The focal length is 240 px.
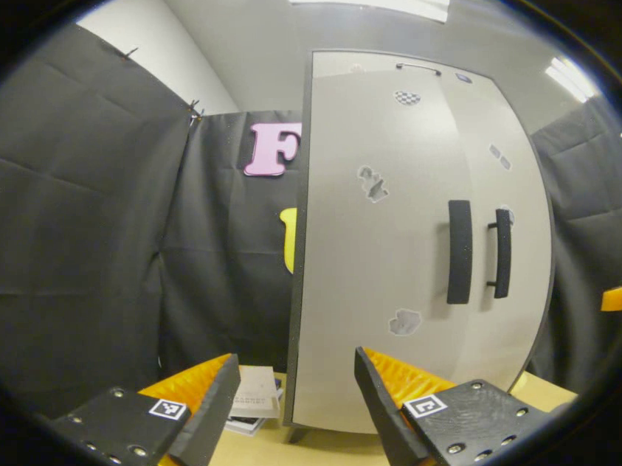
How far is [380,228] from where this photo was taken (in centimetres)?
34.2

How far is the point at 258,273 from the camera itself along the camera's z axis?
0.861 metres

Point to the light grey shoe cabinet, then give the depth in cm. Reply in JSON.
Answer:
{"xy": [384, 263], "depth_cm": 33.3}

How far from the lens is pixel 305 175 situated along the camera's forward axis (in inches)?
16.01

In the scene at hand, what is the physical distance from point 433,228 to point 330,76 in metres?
0.425

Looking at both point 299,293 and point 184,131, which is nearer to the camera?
point 299,293

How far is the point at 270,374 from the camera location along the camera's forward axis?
24.40 inches

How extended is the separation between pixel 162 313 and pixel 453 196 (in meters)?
1.050

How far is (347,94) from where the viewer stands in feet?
1.292

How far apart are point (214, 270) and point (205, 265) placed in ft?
0.146

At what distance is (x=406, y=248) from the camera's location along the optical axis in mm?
323

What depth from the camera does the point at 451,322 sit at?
0.285 m

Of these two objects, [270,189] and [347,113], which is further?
[270,189]

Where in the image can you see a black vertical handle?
(460, 252)

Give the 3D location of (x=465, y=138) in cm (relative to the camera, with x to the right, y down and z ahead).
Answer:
(26.1, -17.5, 29.8)

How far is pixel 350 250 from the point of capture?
1.172 feet

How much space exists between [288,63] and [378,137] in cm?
204.0

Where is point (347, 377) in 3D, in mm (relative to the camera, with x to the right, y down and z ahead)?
(69, 275, 325)
